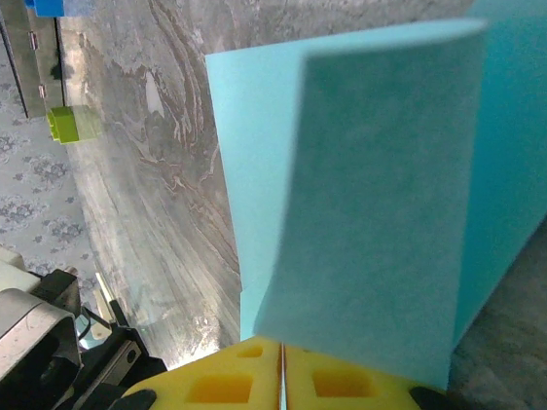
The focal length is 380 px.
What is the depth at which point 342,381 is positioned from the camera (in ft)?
0.234

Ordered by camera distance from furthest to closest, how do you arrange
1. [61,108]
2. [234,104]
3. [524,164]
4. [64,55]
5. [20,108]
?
[20,108], [61,108], [64,55], [234,104], [524,164]

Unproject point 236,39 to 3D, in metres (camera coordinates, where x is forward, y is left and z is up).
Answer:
(0.091, 0.009, 0.040)

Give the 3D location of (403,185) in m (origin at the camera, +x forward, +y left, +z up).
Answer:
(0.056, -0.019, 0.003)

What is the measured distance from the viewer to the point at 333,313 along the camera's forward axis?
73 mm

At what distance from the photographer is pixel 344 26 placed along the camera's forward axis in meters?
0.062

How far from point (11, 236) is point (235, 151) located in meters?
0.689

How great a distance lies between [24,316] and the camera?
115 mm

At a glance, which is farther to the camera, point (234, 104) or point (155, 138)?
point (155, 138)

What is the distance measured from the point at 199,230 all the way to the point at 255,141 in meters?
0.070

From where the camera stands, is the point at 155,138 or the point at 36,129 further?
the point at 36,129

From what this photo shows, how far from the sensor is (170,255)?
20.2 centimetres

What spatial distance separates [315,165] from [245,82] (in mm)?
34

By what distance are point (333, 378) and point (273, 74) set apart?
0.201ft

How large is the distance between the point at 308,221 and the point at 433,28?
3.9 cm

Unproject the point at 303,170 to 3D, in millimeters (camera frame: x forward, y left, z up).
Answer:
(73, -6, 7)

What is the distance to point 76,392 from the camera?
166 millimetres

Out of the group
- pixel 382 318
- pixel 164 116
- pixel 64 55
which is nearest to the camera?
pixel 382 318

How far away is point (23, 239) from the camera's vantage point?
65.2 cm

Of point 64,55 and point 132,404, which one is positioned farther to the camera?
point 64,55

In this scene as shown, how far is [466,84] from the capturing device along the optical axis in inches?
1.81

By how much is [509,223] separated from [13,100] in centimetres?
71.2

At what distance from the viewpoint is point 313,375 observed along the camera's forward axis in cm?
6.9
